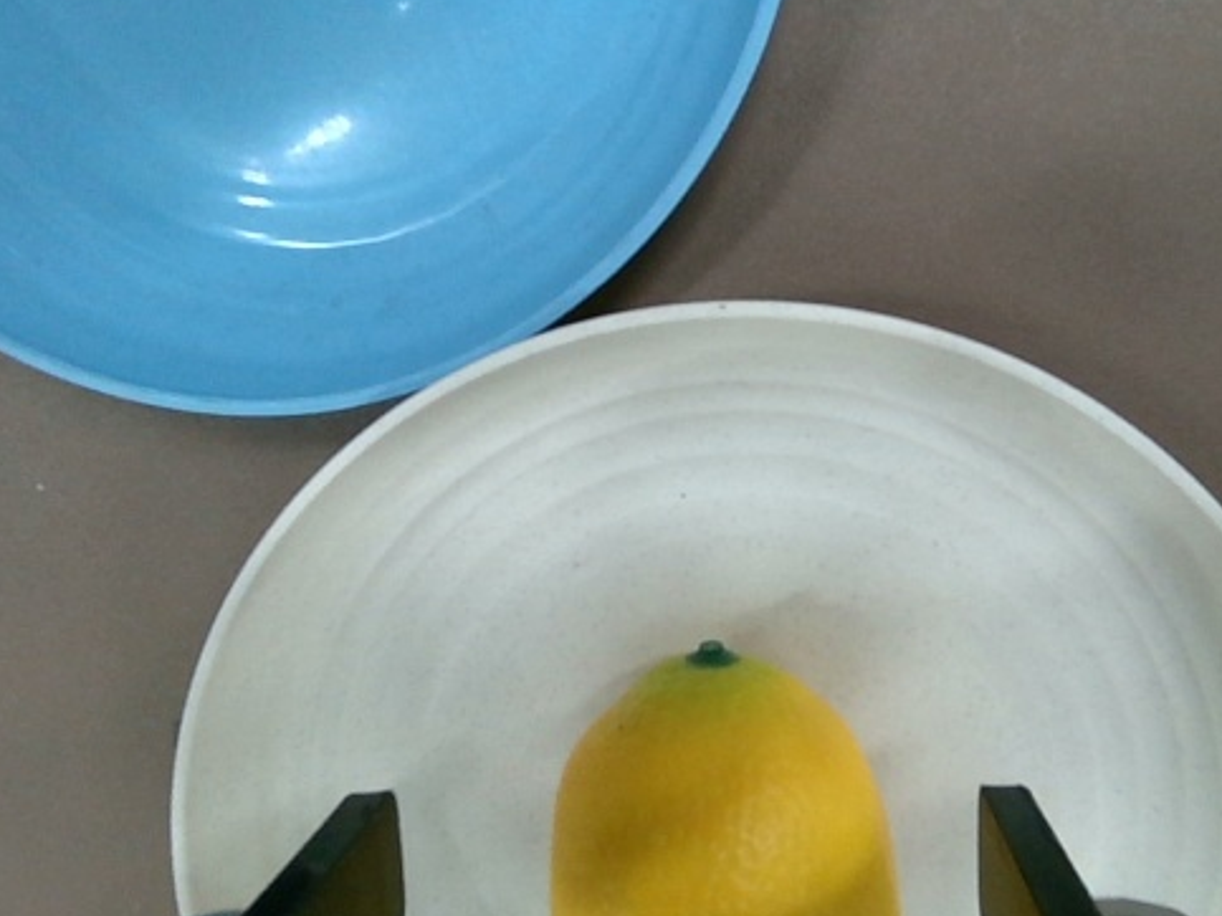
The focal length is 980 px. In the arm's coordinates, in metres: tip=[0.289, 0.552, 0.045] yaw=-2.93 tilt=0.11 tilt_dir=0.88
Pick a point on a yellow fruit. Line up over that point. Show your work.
Yellow fruit: at (724, 861)
Going straight down, the gripper lands at: (690, 805)
Offset right in the image ≈ 0.008 m
Offset up in the image ≈ -0.002 m
Image right, in the arm's axes = (cos(yaw), sin(yaw)) = (cos(-2.93), sin(-2.93)) = (-0.978, -0.210)
Image up, in the arm's axes = (-sin(yaw), cos(yaw)) = (0.210, -0.978)
Move = offset right × image right + offset up × image up = 0.008 × (-0.978, -0.210) + (-0.002) × (0.210, -0.978) = (-0.008, 0.000) m
Target = tip + move = (0.289, 0.552) + (-0.008, 0.000) = (0.281, 0.552) m
Distance to move = √((-0.008)² + 0.000²) = 0.008 m
Lined up before the move (within 0.02 m)? 0.008 < 0.02, so yes
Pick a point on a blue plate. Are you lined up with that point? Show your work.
Blue plate: at (307, 115)
Going straight down, the gripper lands at: (690, 805)
Offset right in the image ≈ -0.075 m
Offset up in the image ≈ 0.118 m
Image right, in the arm's axes = (cos(yaw), sin(yaw)) = (cos(-2.93), sin(-2.93)) = (-0.978, -0.210)
Image up, in the arm's axes = (-sin(yaw), cos(yaw)) = (0.210, -0.978)
Move = offset right × image right + offset up × image up = -0.075 × (-0.978, -0.210) + 0.118 × (0.210, -0.978) = (0.098, -0.100) m
Target = tip + move = (0.289, 0.552) + (0.098, -0.100) = (0.387, 0.452) m
Distance to move = √(0.098² + (-0.100)²) = 0.140 m
Lined up (within 0.02 m)? 0.140 ≥ 0.02, so no
